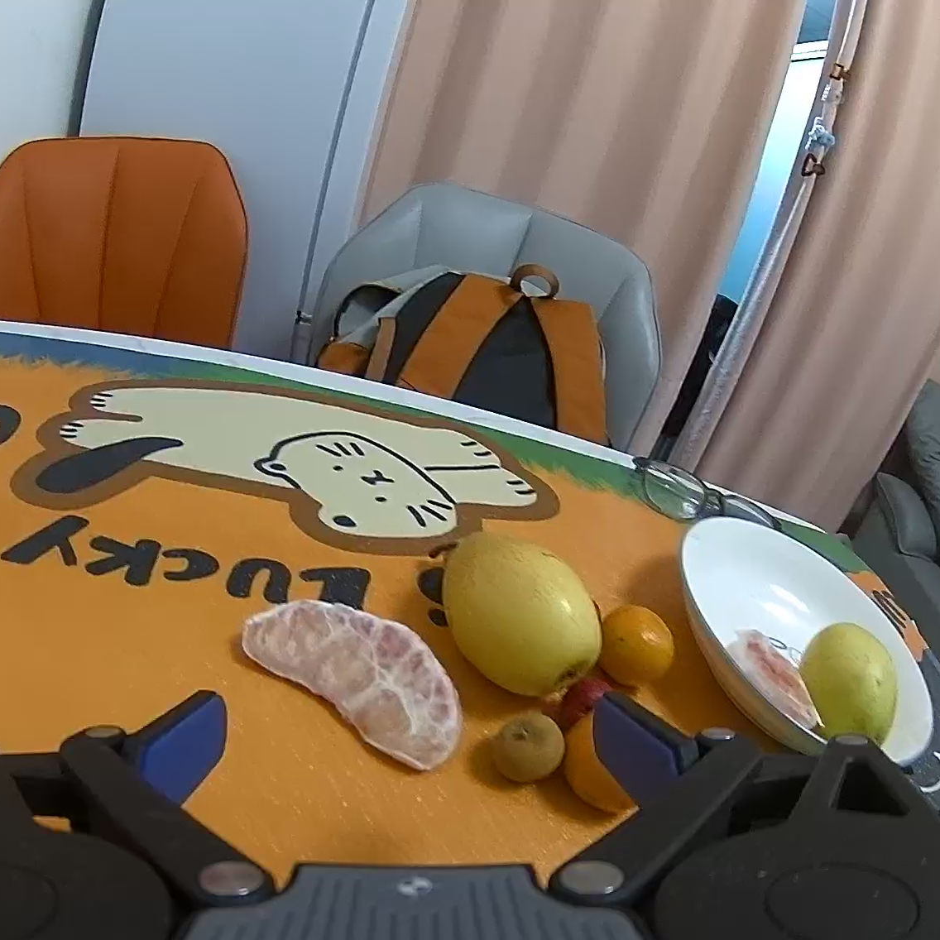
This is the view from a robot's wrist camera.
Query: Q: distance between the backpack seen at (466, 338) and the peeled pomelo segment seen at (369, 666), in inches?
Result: 22.1 inches or so.
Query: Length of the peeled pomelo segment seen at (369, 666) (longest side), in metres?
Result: Somewhere around 0.090 metres.
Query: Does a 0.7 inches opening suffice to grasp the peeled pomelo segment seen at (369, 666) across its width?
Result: no
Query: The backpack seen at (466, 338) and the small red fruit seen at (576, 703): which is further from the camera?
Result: Farther: the backpack
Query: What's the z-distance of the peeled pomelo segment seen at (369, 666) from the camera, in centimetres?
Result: It's 23.9 centimetres away.
